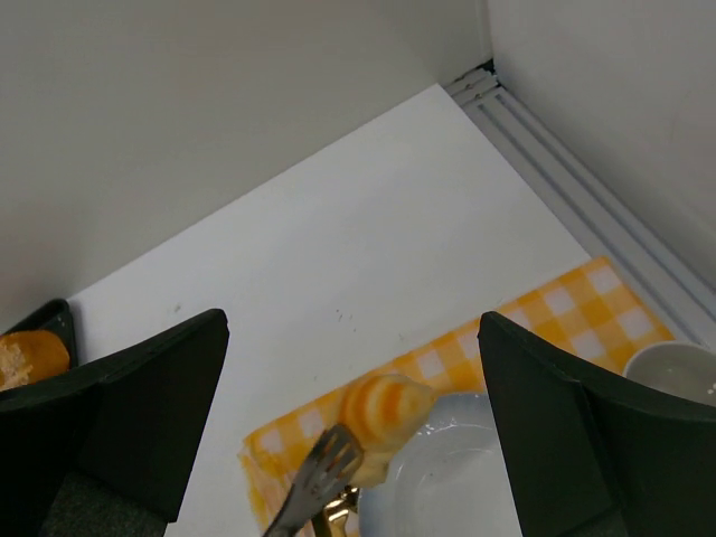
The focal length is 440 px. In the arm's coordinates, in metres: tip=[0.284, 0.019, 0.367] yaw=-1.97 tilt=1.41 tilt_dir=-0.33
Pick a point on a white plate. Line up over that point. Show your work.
White plate: pixel (445, 487)
Where the gripper would land: (492, 451)
Error right in the image ≈ -0.047 m
Error up in the image ≈ -0.033 m
Image right, in the arm's axes = (cos(yaw), sin(yaw)) = (cos(-1.97), sin(-1.97)) = (-0.389, -0.921)
Image up, in the arm's axes = (-sin(yaw), cos(yaw)) = (0.921, -0.389)
Move = error right * image right + error up * image up = -0.047 * (-0.389, -0.921) + (-0.033) * (0.921, -0.389) = (-0.012, 0.056) m
Target = tip + move = (0.284, 0.019) + (-0.012, 0.056) = (0.272, 0.075) m
Distance to move = sqrt((-0.012)^2 + 0.056^2) = 0.057 m
Lined up already (within 0.02 m)? 0.057 >= 0.02, so no
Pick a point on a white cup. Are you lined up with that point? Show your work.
White cup: pixel (677, 368)
Where the gripper would land: (492, 451)
Error right in the image ≈ 0.163 m
Error up in the image ≈ 0.048 m
Image right, in the arm's axes = (cos(yaw), sin(yaw)) = (cos(-1.97), sin(-1.97)) = (-0.389, -0.921)
Image up, in the arm's axes = (-sin(yaw), cos(yaw)) = (0.921, -0.389)
Move = error right * image right + error up * image up = 0.163 * (-0.389, -0.921) + 0.048 * (0.921, -0.389) = (-0.019, -0.169) m
Target = tip + move = (0.284, 0.019) + (-0.019, -0.169) = (0.265, -0.150) m
Distance to move = sqrt((-0.019)^2 + (-0.169)^2) = 0.170 m
Lined up (within 0.02 m)? 0.170 >= 0.02, so no
